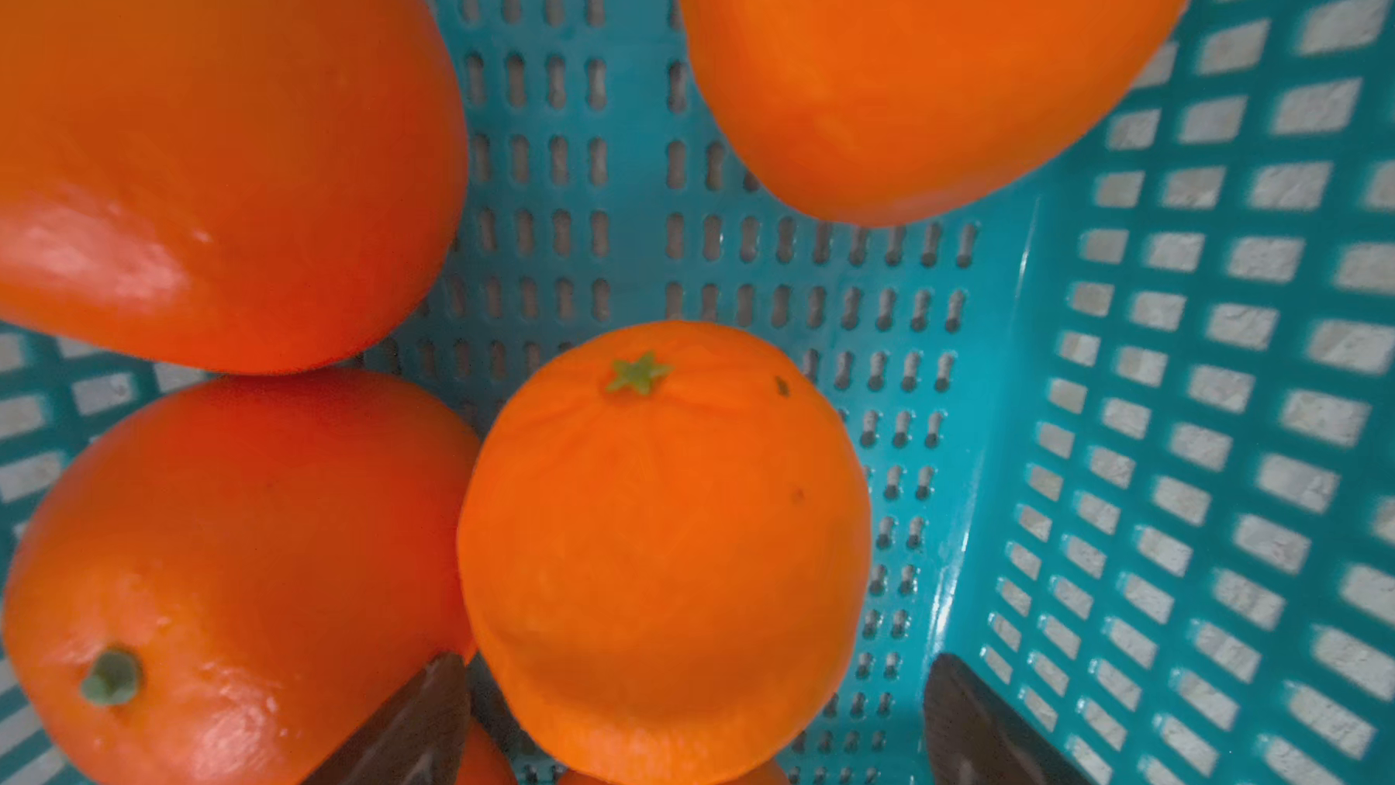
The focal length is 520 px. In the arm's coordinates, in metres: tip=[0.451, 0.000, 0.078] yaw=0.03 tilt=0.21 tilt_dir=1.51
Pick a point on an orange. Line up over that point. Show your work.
Orange: pixel (661, 545)
Where the gripper would land: (700, 666)
Error right in the picture ≈ -0.006 m
Error up in the picture ≈ 0.030 m
Picture right, in the arm's axes = (cos(yaw), sin(yaw)) = (cos(0.03), sin(0.03)) = (1.000, 0.030)
Picture up, in the arm's axes = (-sin(yaw), cos(yaw)) = (-0.030, 1.000)
Move = error right * picture right + error up * picture up = -0.006 * (1.000, 0.030) + 0.030 * (-0.030, 1.000) = (-0.007, 0.030) m
New position = tip + move = (0.451, 0.000) + (-0.007, 0.030) = (0.444, 0.030) m
Distance to move = sqrt((-0.007)^2 + 0.030^2) = 0.031 m
Lined up before moving (within 0.02 m)? 0.031 >= 0.02, so no
